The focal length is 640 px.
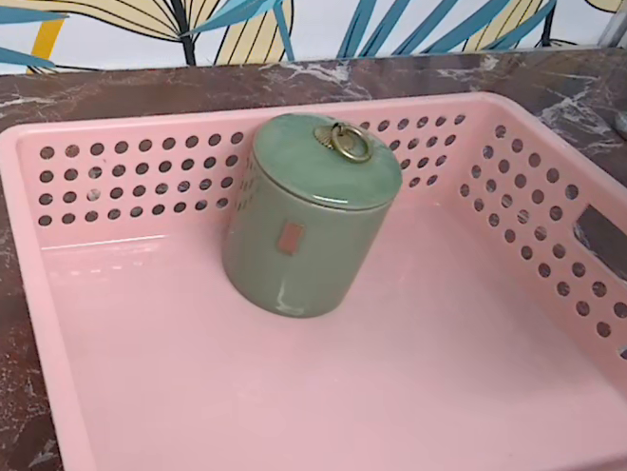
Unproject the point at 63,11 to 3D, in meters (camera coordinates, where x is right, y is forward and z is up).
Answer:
(-0.217, 0.534, 0.189)

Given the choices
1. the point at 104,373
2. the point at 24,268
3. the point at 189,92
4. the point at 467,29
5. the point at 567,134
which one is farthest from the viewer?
the point at 467,29

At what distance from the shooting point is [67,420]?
0.212m

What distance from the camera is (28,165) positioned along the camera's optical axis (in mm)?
331

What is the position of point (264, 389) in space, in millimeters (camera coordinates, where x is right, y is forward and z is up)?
(-28, 355, -77)

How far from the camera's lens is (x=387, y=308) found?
43.2cm

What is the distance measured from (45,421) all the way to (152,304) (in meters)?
0.096

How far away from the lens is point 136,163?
37.0 centimetres

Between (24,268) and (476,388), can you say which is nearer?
(24,268)

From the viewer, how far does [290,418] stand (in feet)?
1.142

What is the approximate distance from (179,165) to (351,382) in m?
0.151

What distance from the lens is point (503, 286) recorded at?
18.90 inches

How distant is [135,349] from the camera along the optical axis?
1.124 feet

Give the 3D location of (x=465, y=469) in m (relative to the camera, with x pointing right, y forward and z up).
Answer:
(0.067, 0.364, -0.108)

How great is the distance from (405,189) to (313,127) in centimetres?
14.4

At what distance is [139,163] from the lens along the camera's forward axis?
0.371m

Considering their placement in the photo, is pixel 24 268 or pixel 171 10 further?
pixel 171 10

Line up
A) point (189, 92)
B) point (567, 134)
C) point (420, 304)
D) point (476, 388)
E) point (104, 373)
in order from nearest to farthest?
point (104, 373)
point (476, 388)
point (420, 304)
point (189, 92)
point (567, 134)

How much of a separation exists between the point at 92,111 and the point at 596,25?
0.636 m

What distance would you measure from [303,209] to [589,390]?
7.64 inches

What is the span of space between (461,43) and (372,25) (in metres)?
0.124

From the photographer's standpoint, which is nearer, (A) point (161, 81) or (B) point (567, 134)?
(A) point (161, 81)

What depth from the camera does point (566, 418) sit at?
0.413 metres
